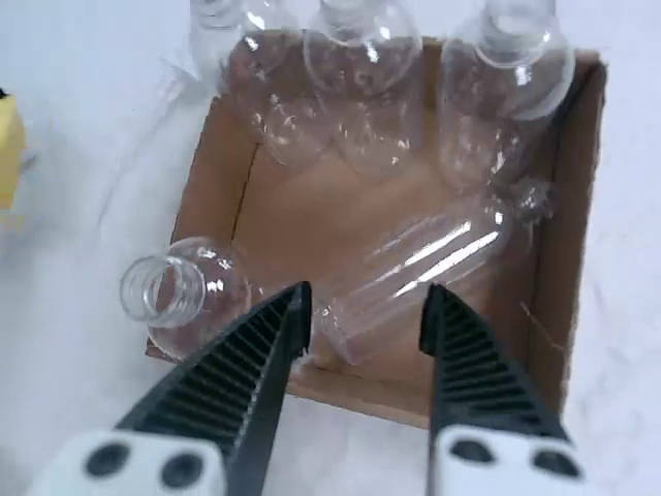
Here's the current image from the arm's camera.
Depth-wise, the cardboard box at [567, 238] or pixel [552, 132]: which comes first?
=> The cardboard box at [567, 238]
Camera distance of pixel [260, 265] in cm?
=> 24.7 cm
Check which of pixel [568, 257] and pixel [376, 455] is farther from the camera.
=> Pixel [376, 455]
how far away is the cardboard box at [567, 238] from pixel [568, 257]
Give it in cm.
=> 1.0 cm
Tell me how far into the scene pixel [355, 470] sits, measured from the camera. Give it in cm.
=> 21.5 cm
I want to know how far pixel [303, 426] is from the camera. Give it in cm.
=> 22.3 cm
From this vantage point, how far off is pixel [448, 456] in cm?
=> 7.5 cm
